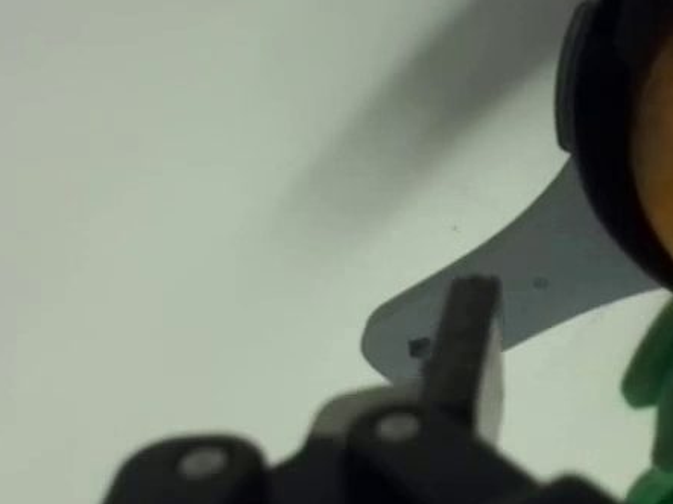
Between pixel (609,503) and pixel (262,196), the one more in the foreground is pixel (609,503).
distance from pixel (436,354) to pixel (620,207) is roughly 9 cm
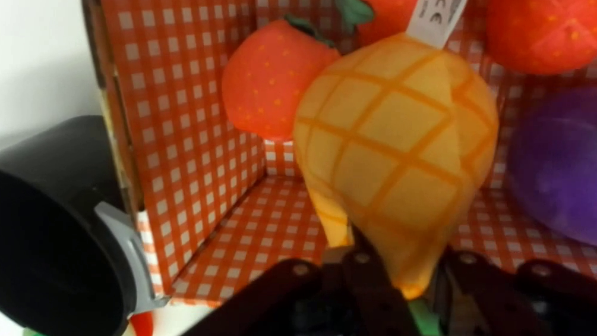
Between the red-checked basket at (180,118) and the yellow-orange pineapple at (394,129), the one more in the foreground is the yellow-orange pineapple.
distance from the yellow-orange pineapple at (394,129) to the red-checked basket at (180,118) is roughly 9 cm
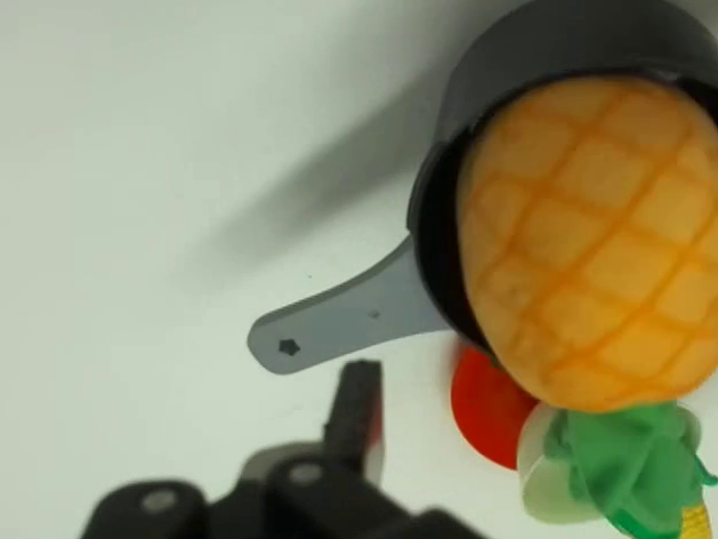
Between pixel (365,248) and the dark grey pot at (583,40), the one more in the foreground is the dark grey pot at (583,40).
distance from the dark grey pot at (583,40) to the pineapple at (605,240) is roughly 6 cm
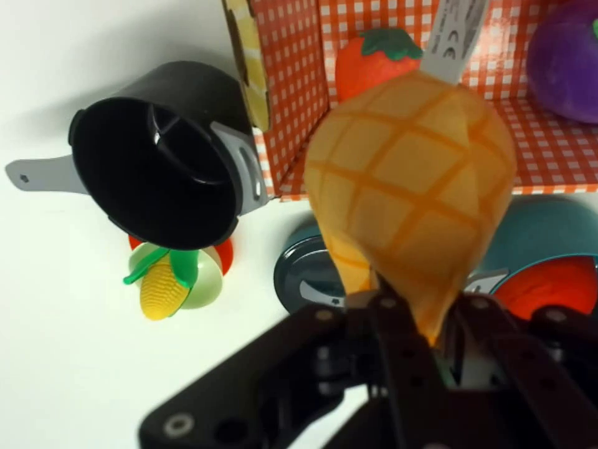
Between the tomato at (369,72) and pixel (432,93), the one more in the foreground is pixel (432,93).
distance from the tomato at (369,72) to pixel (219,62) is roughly 12 cm
